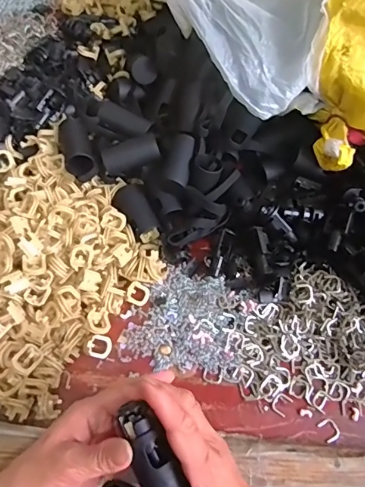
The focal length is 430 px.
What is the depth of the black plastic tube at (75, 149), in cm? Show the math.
Edges: (67, 118), (85, 181)
Actual size ≈ 7.2 cm
Size in pixels = sqrt((85 - 67)^2 + (181 - 118)^2) = 66 px
Depth = focal length * actual size / size in pixels = 430 * 7.2 / 66 = 46.9 cm
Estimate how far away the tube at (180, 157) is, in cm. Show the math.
Edges: (183, 133), (174, 182)
Actual size ≈ 5.5 cm
Size in pixels = sqrt((183 - 174)^2 + (182 - 133)^2) = 50 px
Depth = focal length * actual size / size in pixels = 430 * 5.5 / 50 = 47.3 cm
